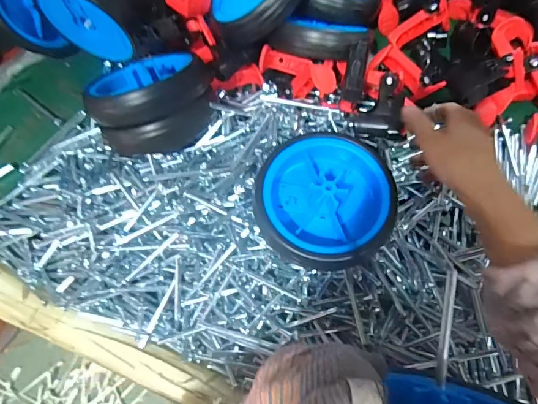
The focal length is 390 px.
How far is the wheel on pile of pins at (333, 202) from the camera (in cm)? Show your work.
Edges: (253, 202), (397, 202)
True span ≈ 13.6 cm
Span in pixels = 397 − 253 = 144 px
Depth = focal length × true span ÷ span in pixels = 390 × 13.6 ÷ 144 = 36.8 cm
